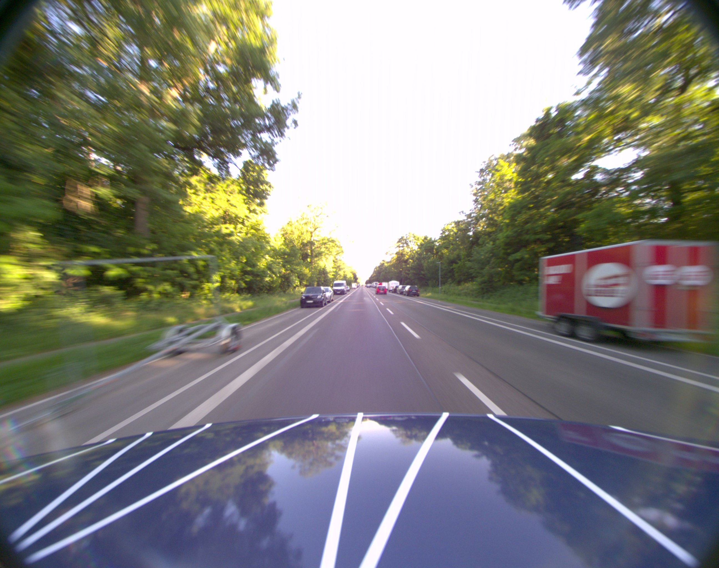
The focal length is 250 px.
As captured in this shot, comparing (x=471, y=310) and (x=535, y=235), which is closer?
(x=471, y=310)

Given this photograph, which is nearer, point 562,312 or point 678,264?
point 678,264

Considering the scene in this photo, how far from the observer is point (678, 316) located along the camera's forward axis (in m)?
5.64

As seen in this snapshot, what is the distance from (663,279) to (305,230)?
53444 millimetres

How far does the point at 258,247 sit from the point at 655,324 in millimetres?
26514

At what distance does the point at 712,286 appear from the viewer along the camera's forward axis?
5658 mm

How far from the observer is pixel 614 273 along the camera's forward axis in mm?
6316

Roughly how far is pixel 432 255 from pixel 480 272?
101 ft

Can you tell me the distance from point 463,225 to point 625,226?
28585mm

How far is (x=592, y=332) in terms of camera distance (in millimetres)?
6608

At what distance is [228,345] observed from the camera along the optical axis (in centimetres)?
586

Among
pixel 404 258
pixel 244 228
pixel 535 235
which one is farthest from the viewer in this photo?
pixel 404 258

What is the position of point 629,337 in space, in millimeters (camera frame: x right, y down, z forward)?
(6331, 1193, 5943)

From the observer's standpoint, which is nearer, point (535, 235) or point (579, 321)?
point (579, 321)

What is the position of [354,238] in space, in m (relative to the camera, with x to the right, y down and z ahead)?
(-1.51, -11.17, 58.94)

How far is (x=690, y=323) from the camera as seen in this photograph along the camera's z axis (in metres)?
5.65

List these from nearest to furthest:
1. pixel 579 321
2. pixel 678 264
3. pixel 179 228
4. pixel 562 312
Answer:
pixel 678 264, pixel 579 321, pixel 562 312, pixel 179 228

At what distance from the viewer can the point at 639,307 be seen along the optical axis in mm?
5742

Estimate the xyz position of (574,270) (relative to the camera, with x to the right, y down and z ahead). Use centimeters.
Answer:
(636, -50, 754)

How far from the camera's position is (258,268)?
24.6 meters

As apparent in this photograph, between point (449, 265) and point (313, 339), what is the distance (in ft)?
136

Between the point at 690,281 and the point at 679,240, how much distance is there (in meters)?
14.3

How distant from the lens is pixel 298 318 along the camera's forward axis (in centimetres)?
1318
